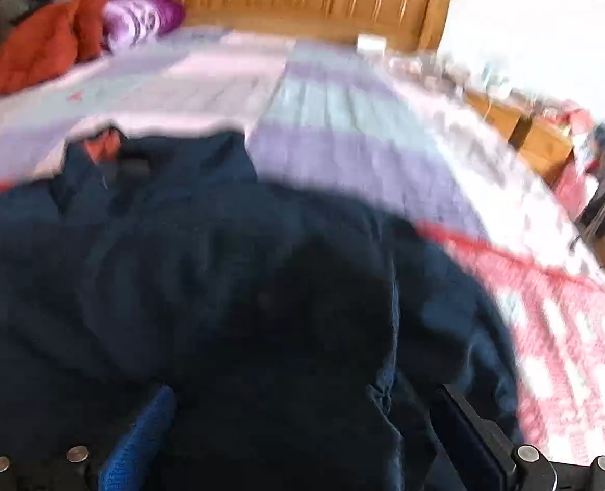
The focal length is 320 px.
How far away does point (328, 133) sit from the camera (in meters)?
0.487

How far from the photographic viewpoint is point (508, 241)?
0.375 meters

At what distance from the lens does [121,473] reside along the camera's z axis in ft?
0.182

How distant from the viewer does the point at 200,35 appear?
1213 mm

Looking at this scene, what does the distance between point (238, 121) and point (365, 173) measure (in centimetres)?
22.1

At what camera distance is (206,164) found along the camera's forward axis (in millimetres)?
265

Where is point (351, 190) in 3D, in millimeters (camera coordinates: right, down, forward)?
(56, -65, 369)

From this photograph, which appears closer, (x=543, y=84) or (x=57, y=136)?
(x=57, y=136)

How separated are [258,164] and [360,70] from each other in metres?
0.806

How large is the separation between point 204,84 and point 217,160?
0.479 meters

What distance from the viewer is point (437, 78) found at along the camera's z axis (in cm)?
119.9

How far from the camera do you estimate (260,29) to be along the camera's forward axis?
137.1cm

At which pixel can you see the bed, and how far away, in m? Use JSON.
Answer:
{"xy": [342, 162], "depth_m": 0.421}

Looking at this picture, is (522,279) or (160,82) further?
(160,82)

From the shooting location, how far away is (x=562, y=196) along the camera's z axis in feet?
5.060

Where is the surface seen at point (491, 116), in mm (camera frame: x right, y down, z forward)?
(951, -702, 1346)

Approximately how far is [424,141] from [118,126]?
1.785 ft

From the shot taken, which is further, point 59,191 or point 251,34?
point 251,34

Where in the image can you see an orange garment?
(39, 48)

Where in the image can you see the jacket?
(211,282)
